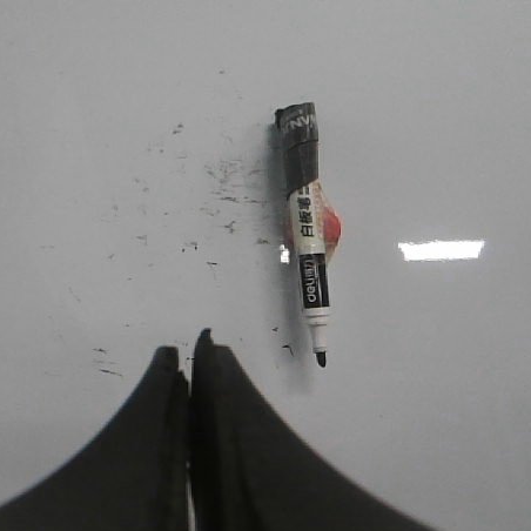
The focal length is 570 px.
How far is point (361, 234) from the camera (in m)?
0.32
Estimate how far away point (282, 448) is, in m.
0.08
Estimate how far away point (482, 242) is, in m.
0.32
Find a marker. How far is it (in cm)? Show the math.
Position in the image: (295, 120)
Edges: (294, 104), (326, 343)
Size in pixels = sqrt((326 - 294)^2 + (343 - 104)^2) = 241 px
True size ≈ 12.6 cm
Distance from the camera = focal length * true size / size in pixels = 570 * 12.6 / 241 = 29.8 cm
